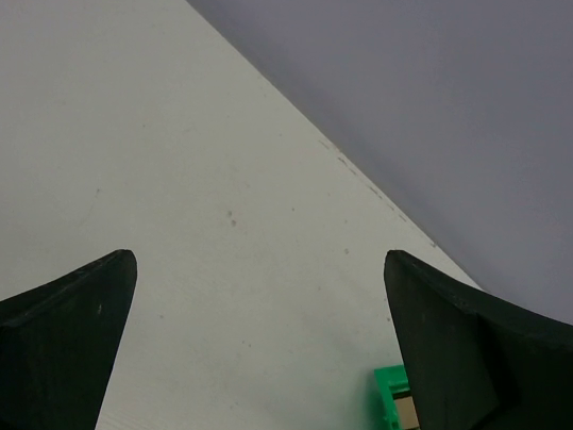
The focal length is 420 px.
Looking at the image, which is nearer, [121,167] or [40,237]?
[40,237]

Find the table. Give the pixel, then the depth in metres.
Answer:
(146, 144), 0.414 metres

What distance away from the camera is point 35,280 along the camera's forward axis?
0.301 m

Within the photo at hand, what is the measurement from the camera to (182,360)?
0.351 metres

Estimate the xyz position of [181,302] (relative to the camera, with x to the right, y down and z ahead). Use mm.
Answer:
(-95, 79, 371)

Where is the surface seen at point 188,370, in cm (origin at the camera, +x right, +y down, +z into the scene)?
(-8.3, 13.3, 35.1)

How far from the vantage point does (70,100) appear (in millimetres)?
378

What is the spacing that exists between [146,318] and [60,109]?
20.4 cm

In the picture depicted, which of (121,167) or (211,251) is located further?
(211,251)

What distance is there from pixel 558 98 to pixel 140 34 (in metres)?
0.528

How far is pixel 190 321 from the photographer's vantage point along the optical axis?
37.0 cm

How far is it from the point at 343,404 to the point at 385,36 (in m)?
0.449

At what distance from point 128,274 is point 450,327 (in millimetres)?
106

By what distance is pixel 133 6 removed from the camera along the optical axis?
47.9 cm

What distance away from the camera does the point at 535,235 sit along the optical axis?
70.3 centimetres

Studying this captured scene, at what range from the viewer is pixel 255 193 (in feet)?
1.605

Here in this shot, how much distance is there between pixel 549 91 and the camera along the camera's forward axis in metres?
0.532

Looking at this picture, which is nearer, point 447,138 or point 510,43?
point 510,43
